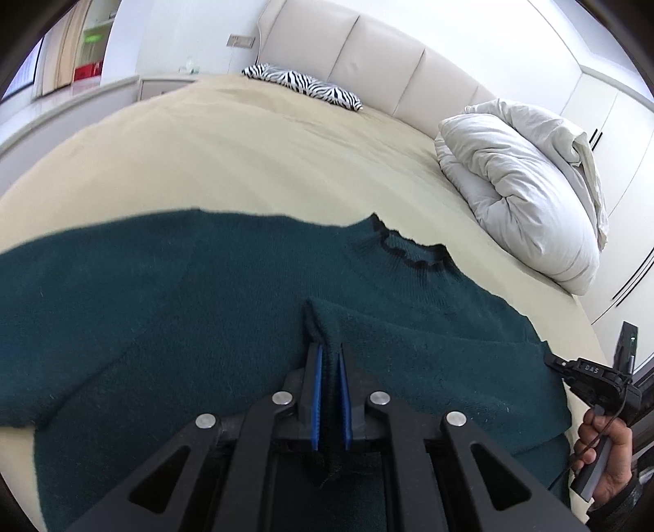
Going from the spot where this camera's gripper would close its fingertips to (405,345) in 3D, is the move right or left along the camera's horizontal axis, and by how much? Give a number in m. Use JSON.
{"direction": "right", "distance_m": 0.054}

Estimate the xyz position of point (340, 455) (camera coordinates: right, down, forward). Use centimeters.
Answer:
(0.7, 8.1, 9.9)

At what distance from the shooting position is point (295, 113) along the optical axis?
1.672 ft

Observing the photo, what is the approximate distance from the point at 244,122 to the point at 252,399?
1.421 ft

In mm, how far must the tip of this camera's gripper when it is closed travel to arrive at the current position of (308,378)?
40

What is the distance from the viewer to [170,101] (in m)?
0.36

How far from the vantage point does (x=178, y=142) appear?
0.24 metres

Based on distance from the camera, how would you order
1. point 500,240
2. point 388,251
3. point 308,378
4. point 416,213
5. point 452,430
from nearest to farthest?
point 452,430
point 308,378
point 388,251
point 416,213
point 500,240

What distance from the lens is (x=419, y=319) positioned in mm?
191

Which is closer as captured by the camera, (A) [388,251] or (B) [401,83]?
(A) [388,251]

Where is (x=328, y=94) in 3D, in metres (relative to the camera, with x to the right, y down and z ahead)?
(0.010, -0.841, 0.892)

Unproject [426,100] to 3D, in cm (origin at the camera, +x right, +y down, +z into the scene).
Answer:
(63.1, -115.3, 118.4)

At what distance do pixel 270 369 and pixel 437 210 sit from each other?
16.29 inches

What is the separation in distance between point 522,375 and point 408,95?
1631 mm

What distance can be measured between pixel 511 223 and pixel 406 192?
0.901 feet

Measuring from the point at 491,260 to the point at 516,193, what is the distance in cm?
19.8

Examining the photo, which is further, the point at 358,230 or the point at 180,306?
the point at 358,230

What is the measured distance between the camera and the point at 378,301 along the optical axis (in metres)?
0.19

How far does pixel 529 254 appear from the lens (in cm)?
42.0

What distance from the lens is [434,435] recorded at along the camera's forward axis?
64mm

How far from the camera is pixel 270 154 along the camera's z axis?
296 millimetres

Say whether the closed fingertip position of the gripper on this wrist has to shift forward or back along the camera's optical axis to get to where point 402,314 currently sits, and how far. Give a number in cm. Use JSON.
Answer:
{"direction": "forward", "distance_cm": 5.7}

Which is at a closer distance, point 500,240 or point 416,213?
point 416,213

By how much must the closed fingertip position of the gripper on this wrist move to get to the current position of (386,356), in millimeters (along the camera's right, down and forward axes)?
(38, 11, 21)

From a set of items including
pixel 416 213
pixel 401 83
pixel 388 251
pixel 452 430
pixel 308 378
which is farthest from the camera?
pixel 401 83

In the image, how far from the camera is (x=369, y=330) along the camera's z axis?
0.15 metres

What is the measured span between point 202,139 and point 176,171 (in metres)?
0.10
